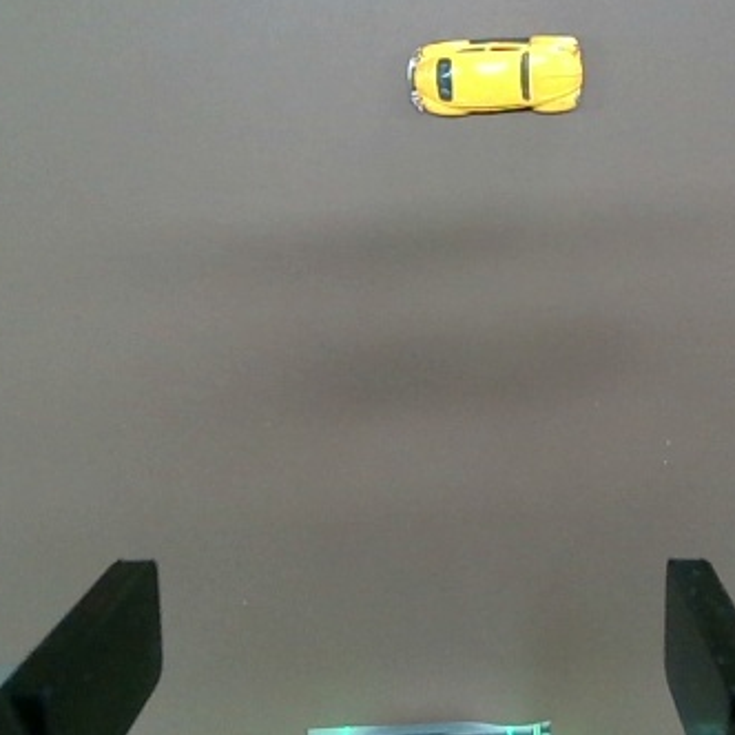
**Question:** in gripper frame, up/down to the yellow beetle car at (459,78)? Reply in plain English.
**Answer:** 5.3 inches up.

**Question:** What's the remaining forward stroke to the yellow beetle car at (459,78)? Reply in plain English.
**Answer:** Estimated 14.7 inches.

